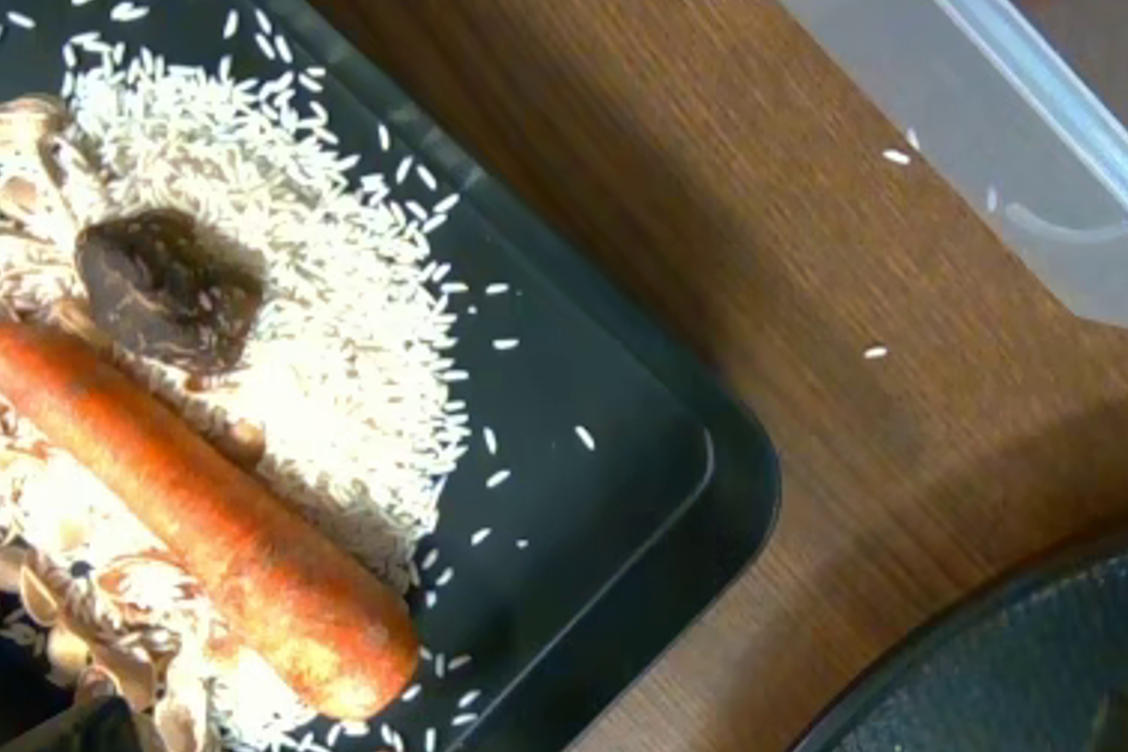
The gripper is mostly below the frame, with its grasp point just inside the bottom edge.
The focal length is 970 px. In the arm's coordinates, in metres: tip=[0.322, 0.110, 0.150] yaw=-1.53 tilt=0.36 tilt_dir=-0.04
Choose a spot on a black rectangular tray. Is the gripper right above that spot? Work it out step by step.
Black rectangular tray: at (631, 520)
Where the gripper would land: (603, 476)
Offset right in the picture ≈ 0.008 m
Offset up in the picture ≈ -0.011 m
Picture right, in the arm's axes = (cos(yaw), sin(yaw)) = (cos(-1.53), sin(-1.53)) = (0.041, -0.999)
Picture up, in the arm's axes = (-sin(yaw), cos(yaw)) = (0.999, 0.041)
Move = offset right × picture right + offset up × picture up = 0.008 × (0.041, -0.999) + (-0.011) × (0.999, 0.041) = (-0.011, -0.008) m
Target = tip + move = (0.322, 0.110) + (-0.011, -0.008) = (0.311, 0.102) m
Distance to move = √((-0.011)² + (-0.008)²) = 0.014 m
Lined up (within 0.02 m)? 0.014 < 0.02, so yes
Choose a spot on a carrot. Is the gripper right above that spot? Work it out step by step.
Carrot: at (311, 610)
Where the gripper would land: (603, 476)
Offset right in the picture ≈ -0.067 m
Offset up in the picture ≈ -0.026 m
Picture right, in the arm's axes = (cos(yaw), sin(yaw)) = (cos(-1.53), sin(-1.53)) = (0.041, -0.999)
Picture up, in the arm's axes = (-sin(yaw), cos(yaw)) = (0.999, 0.041)
Move = offset right × picture right + offset up × picture up = -0.067 × (0.041, -0.999) + (-0.026) × (0.999, 0.041) = (-0.029, 0.066) m
Target = tip + move = (0.322, 0.110) + (-0.029, 0.066) = (0.293, 0.176) m
Distance to move = √((-0.029)² + 0.066²) = 0.072 m
Lined up (within 0.02 m)? 0.072 ≥ 0.02, so no
